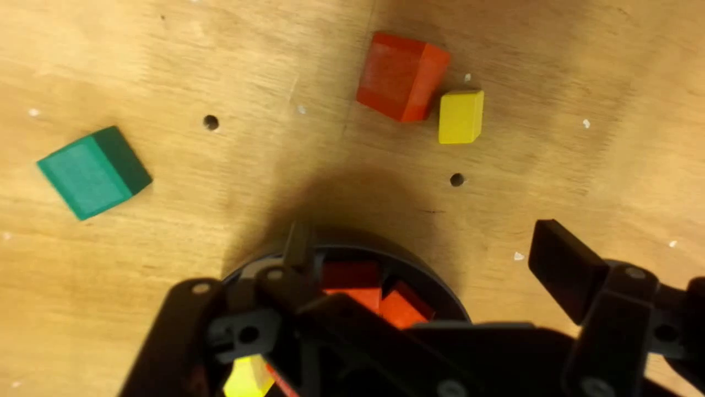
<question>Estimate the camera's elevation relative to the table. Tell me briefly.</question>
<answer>The lens's height over the table is 249 mm.</answer>
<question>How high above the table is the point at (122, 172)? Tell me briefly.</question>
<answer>Relative to the table, the height of the point at (122, 172) is 22 mm.</answer>
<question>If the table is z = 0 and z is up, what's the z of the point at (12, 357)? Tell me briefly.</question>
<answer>Measured up from the table, the point at (12, 357) is at 0 mm.</answer>
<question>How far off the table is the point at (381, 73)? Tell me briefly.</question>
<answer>Measured up from the table, the point at (381, 73) is at 18 mm.</answer>
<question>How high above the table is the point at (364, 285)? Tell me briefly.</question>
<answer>Measured up from the table, the point at (364, 285) is at 36 mm.</answer>
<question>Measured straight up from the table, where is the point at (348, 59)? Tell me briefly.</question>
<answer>The point at (348, 59) is 0 mm above the table.</answer>
